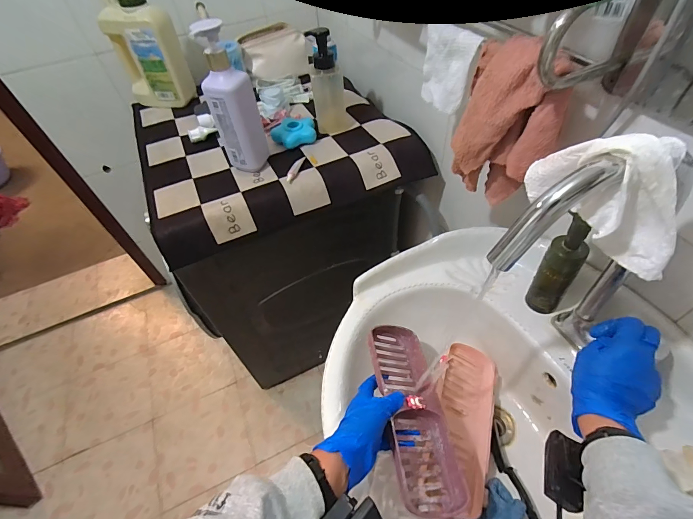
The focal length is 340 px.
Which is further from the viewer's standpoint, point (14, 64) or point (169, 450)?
point (169, 450)

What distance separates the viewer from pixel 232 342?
960 mm

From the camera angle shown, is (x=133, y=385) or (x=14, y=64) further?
(x=133, y=385)

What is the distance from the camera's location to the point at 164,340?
1412 millimetres

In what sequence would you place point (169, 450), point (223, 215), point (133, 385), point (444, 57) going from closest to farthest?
point (444, 57) < point (223, 215) < point (169, 450) < point (133, 385)

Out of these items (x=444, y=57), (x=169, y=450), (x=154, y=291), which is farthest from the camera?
(x=154, y=291)

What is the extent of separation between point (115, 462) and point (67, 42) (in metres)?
1.27

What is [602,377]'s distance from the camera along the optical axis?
35.4 centimetres

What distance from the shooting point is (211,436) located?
1.15 m

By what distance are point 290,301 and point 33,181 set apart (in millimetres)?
2306

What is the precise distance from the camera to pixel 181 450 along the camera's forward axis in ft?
3.69

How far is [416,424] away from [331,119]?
0.65 m

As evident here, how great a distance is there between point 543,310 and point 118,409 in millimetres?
1416

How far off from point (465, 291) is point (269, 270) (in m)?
0.44

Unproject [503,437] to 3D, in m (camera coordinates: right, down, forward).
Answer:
(0.261, 0.297, 0.568)

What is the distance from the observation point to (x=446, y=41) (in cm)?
48.8

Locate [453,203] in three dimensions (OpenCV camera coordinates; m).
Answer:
(0.254, -0.133, 0.813)

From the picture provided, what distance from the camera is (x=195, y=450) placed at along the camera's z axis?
112.8cm

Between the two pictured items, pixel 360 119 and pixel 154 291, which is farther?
pixel 154 291

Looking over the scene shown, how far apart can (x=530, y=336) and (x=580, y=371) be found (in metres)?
0.13

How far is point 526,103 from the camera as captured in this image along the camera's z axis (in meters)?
0.39

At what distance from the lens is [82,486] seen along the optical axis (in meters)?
1.09

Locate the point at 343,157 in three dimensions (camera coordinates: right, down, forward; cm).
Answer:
(-0.7, -22.0, 73.3)
